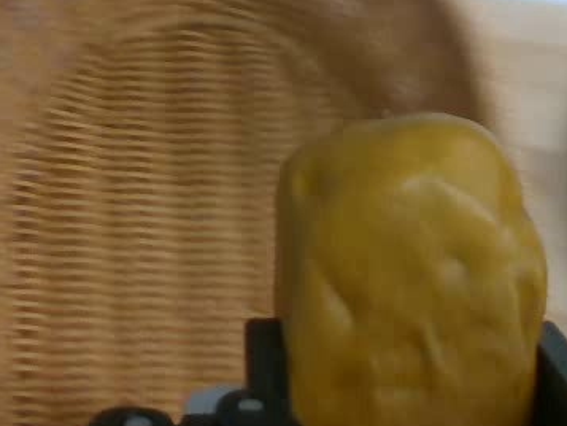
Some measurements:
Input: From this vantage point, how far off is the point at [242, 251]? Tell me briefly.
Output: Close to 419 millimetres.
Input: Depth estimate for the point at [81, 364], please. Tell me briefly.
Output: Depth: 409 millimetres.
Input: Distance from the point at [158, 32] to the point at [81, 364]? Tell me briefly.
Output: ~156 millimetres
